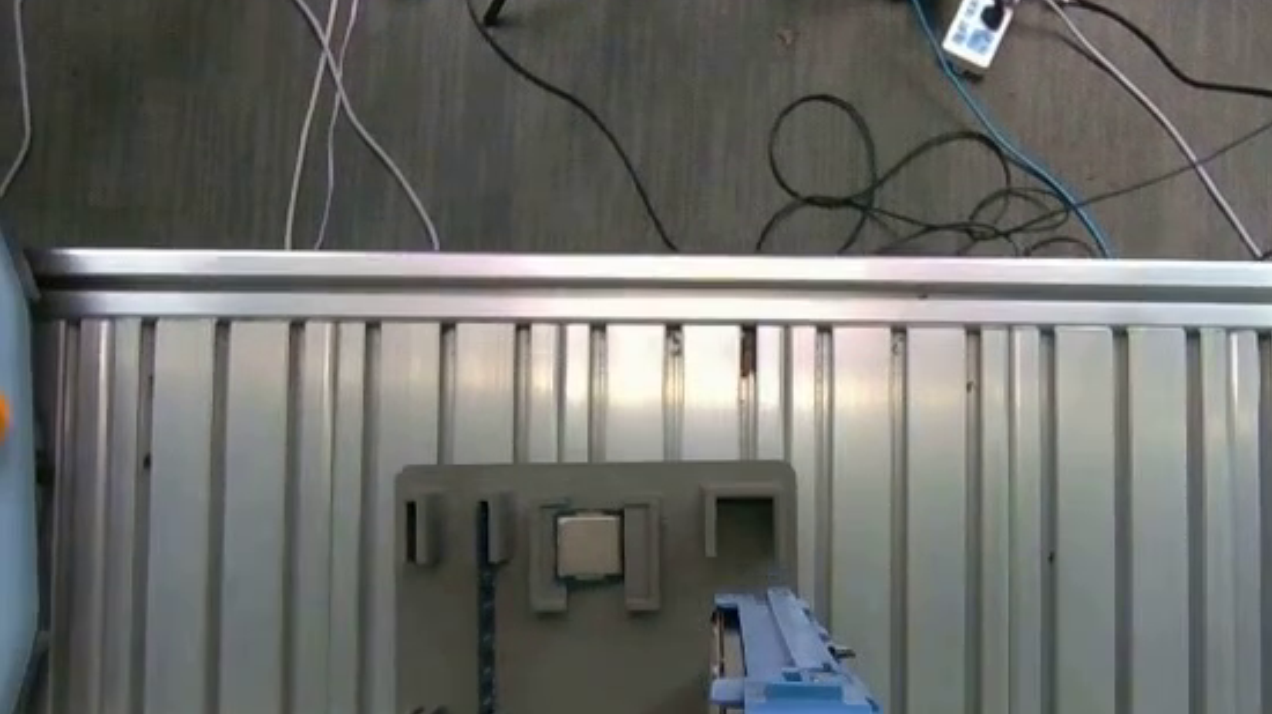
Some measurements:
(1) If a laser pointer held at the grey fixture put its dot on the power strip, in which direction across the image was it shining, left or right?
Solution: Right.
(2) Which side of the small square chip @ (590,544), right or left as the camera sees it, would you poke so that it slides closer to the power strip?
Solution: Left.
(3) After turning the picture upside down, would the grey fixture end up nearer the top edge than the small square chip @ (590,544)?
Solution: Yes.
